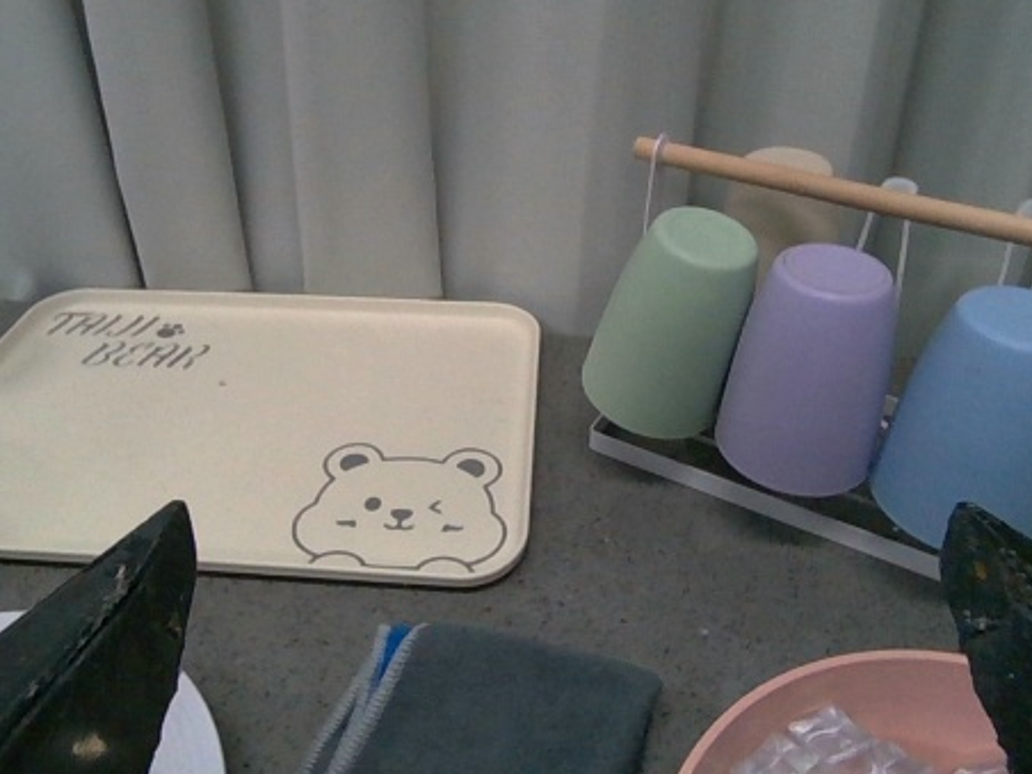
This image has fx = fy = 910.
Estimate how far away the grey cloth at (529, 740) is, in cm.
37.9
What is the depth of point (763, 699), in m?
0.30
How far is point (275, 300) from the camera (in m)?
0.70
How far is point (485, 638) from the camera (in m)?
0.41
